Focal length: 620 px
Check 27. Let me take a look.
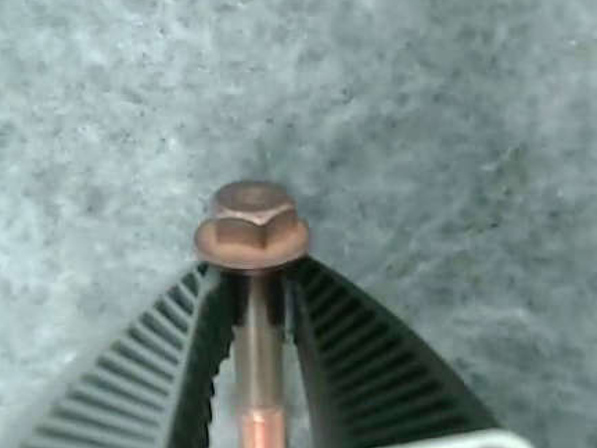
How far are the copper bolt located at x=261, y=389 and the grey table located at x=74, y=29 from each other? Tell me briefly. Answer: roughly 0.09 m
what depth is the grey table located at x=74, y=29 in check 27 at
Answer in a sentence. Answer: It's 0.14 m away.
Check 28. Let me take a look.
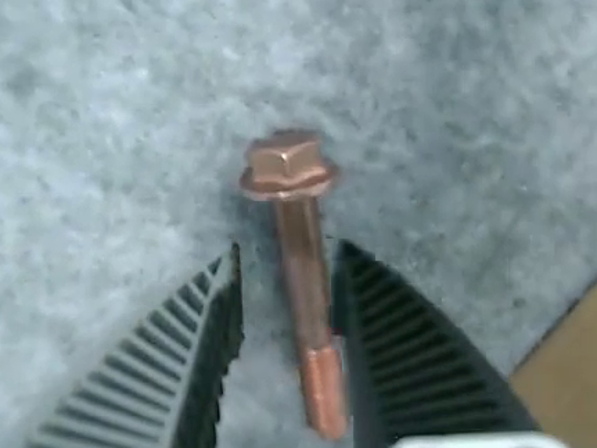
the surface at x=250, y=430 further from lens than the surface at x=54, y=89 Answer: Yes
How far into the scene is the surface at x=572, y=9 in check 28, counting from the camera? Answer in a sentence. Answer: Its depth is about 0.14 m.
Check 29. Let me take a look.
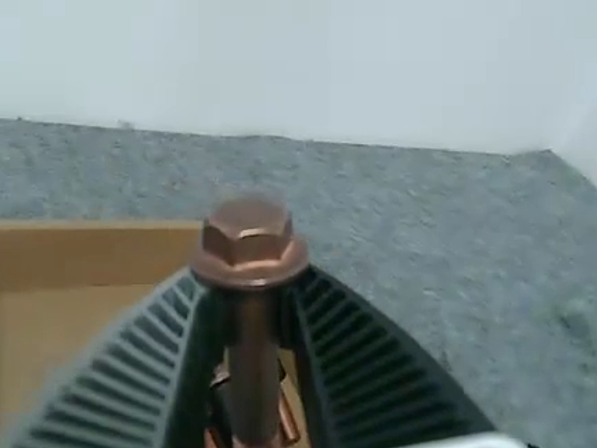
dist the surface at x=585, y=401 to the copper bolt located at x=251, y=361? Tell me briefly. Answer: Around 0.35 m.
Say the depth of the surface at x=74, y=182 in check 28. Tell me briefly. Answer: Close to 0.13 m.
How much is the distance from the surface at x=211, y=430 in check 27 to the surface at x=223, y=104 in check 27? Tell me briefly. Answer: Approximately 0.07 m.
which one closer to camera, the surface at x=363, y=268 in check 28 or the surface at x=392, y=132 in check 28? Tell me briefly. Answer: The surface at x=363, y=268 in check 28, it seems.
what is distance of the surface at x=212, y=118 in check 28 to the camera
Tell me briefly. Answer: Approximately 0.13 m.
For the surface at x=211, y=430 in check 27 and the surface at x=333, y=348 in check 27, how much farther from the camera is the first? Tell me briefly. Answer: Around 0.04 m deeper.
